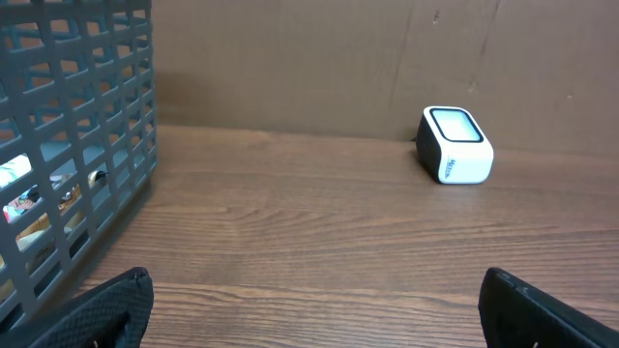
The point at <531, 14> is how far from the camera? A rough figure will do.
53 cm
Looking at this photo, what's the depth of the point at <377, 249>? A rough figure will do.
36 cm
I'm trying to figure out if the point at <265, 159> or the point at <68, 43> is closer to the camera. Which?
The point at <68, 43>
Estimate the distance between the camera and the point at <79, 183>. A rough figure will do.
25 cm
